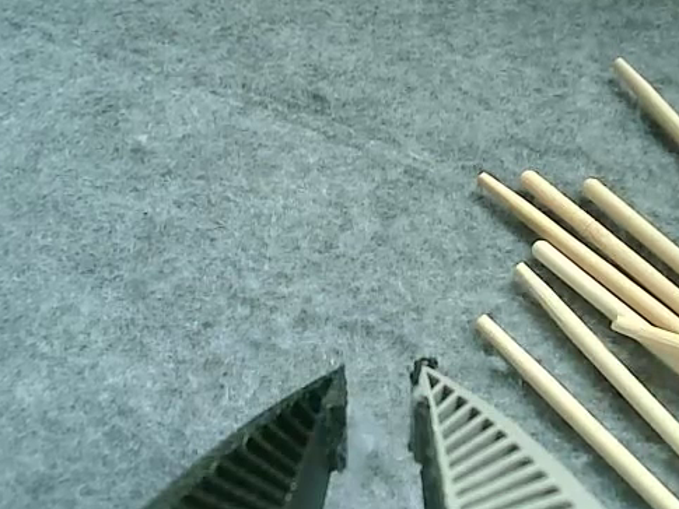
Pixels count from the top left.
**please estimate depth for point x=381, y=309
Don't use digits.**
Eighteen centimetres.

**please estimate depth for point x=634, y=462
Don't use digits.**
Fifteen centimetres.

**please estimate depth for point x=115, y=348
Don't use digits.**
Eighteen centimetres.

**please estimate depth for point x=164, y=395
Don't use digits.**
Seventeen centimetres.

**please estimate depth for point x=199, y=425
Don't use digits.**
Seventeen centimetres.

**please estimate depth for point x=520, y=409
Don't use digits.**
Sixteen centimetres.

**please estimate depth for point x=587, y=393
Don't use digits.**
Sixteen centimetres.

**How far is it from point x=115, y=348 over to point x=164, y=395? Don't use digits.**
Two centimetres.

